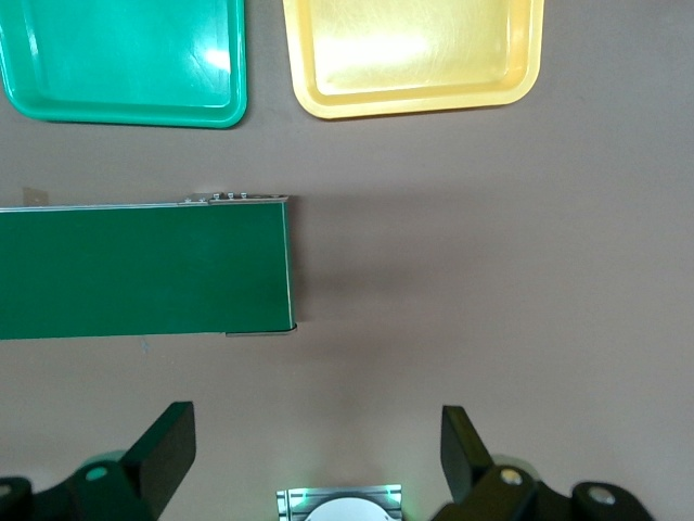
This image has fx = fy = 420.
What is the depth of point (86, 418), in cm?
60.1
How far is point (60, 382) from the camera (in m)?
0.580
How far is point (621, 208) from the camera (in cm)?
52.3
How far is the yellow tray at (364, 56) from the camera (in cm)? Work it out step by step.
Physical size: about 26.4 cm
Edges: (291, 59), (539, 59)
Apparent size = 539 - 291 = 248 px
Distance = focal length * physical size / apparent size = 420 * 26.4 / 248 = 44.7 cm
